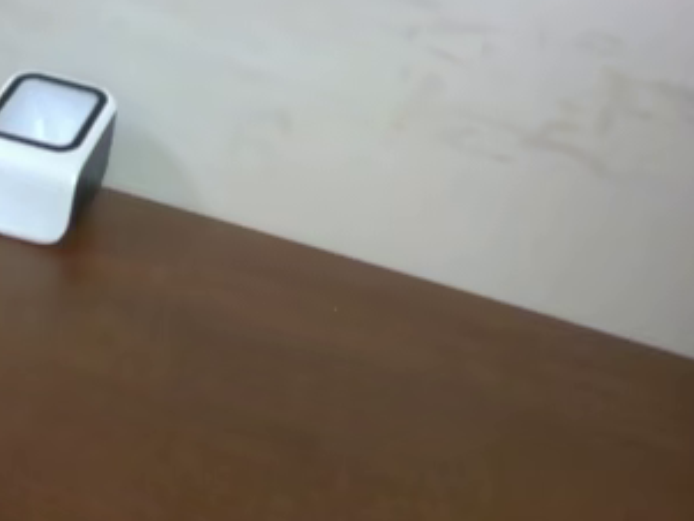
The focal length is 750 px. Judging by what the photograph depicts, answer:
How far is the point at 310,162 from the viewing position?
606mm

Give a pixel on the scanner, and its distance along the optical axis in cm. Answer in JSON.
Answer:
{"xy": [35, 160], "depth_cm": 49.4}

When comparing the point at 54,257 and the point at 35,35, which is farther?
the point at 35,35

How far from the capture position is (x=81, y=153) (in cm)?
51.1

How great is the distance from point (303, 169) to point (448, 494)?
0.30m

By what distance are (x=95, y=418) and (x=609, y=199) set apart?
0.41 m

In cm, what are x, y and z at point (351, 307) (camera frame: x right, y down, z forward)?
(0.1, 3.5, 56.2)

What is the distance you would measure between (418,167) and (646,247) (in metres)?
0.18

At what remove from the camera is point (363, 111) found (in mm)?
586

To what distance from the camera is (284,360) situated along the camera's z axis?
1.547 ft

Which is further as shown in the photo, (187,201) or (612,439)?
(187,201)

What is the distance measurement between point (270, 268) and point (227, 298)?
0.07 m

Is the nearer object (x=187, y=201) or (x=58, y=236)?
(x=58, y=236)

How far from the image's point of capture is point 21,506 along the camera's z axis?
30.3cm

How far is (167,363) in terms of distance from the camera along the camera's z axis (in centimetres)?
43.1

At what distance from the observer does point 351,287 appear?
590 millimetres

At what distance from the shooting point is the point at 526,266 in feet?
2.06

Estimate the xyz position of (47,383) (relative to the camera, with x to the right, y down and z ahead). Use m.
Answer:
(-0.161, 0.066, 0.380)
